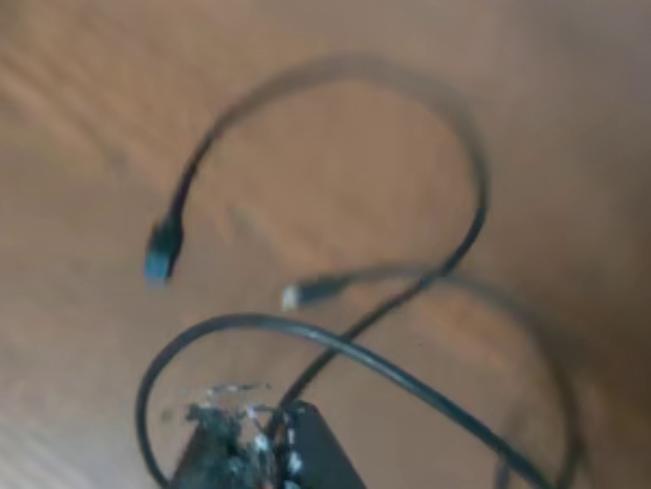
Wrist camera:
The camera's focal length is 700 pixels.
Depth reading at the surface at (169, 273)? Roughly 358 mm.
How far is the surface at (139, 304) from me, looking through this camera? Its depth is about 352 mm.
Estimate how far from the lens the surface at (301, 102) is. I'd say 397 mm.
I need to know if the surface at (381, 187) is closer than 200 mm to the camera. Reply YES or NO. NO
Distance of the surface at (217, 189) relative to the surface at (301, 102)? 71 mm or so.
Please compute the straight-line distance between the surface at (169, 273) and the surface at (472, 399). About 160 mm.
